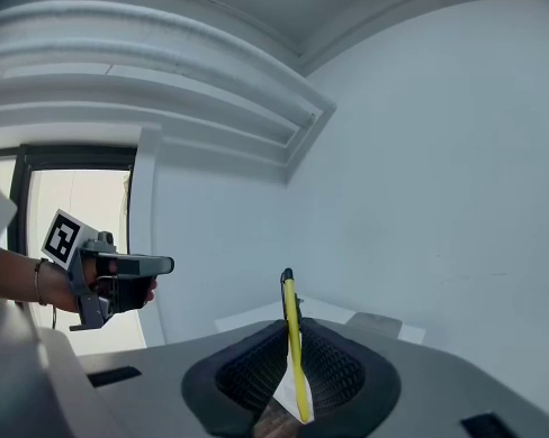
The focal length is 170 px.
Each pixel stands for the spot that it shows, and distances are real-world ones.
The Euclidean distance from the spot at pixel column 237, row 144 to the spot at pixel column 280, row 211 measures 58 cm.
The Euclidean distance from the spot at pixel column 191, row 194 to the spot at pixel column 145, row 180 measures 26 cm.
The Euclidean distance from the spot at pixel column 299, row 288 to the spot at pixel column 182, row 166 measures 112 cm.
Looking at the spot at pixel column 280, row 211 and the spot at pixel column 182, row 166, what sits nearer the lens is the spot at pixel column 182, row 166.
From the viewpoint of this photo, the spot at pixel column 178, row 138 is 95 cm away.
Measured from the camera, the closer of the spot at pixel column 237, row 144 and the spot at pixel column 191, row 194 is the spot at pixel column 191, row 194.
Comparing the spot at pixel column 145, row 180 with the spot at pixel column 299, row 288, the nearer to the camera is the spot at pixel column 145, row 180.
